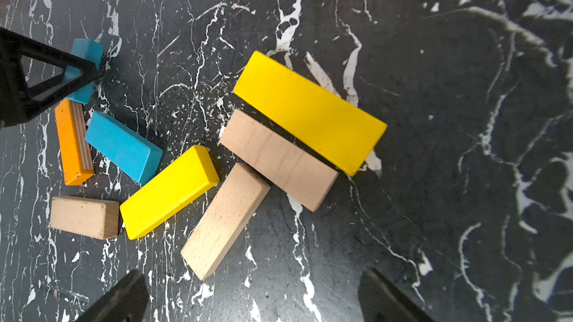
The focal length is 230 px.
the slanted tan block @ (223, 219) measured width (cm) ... 2.7
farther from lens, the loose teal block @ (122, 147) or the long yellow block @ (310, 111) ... loose teal block
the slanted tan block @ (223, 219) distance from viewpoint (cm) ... 15.3
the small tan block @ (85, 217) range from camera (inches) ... 8.6
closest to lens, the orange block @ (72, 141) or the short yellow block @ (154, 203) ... short yellow block
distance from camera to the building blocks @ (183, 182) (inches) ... 6.7
